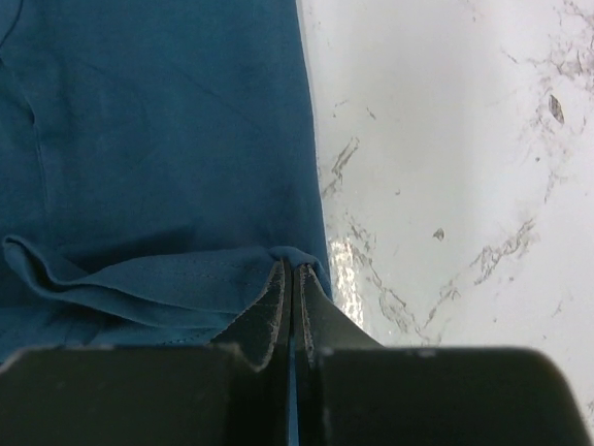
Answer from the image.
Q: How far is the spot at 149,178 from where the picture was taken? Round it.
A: 0.17 meters
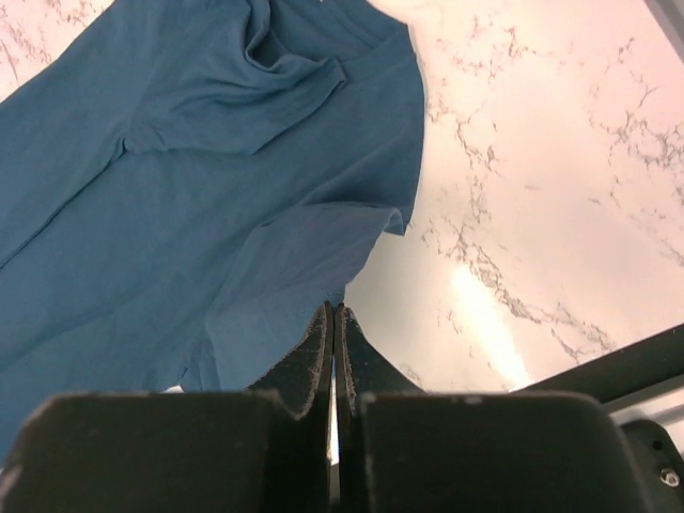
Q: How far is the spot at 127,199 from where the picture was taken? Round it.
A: 0.39 meters
